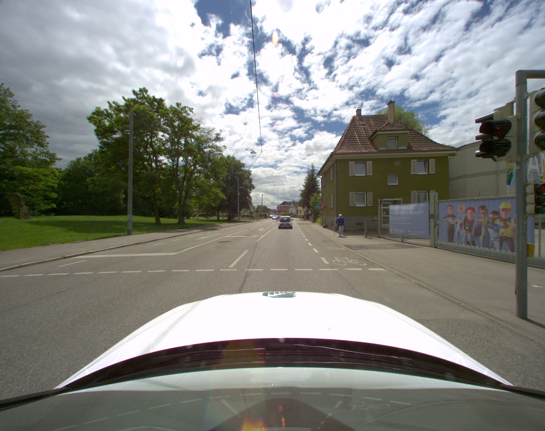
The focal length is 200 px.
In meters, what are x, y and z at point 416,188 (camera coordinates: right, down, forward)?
(12.40, -2.24, 18.11)

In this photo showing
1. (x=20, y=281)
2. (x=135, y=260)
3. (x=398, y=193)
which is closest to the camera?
(x=20, y=281)

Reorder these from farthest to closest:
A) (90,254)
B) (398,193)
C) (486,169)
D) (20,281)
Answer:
(486,169), (398,193), (90,254), (20,281)

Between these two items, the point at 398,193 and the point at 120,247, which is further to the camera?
the point at 398,193

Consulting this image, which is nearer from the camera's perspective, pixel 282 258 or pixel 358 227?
pixel 282 258

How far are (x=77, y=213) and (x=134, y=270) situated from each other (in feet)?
165

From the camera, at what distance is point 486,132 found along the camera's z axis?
3.14 meters

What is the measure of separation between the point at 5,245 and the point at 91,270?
844cm

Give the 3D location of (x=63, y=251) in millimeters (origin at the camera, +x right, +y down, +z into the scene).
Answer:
(-9817, 1694, 9397)

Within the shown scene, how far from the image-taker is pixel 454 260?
21.4ft

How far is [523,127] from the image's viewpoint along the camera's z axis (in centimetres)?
292

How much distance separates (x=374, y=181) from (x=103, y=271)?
19161 millimetres

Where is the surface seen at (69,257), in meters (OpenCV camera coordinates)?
(-8.65, 1.79, 8.53)

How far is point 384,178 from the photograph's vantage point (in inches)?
720

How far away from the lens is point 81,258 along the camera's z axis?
8.32 meters

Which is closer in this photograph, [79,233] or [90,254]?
[90,254]

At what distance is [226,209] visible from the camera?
47.8 meters

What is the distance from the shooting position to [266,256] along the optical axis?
7.60 metres

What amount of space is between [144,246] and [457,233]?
14961mm

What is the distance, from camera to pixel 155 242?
43.3 ft

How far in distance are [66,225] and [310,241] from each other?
2236 centimetres

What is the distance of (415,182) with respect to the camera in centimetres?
1811

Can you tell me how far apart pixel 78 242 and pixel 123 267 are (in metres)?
8.95
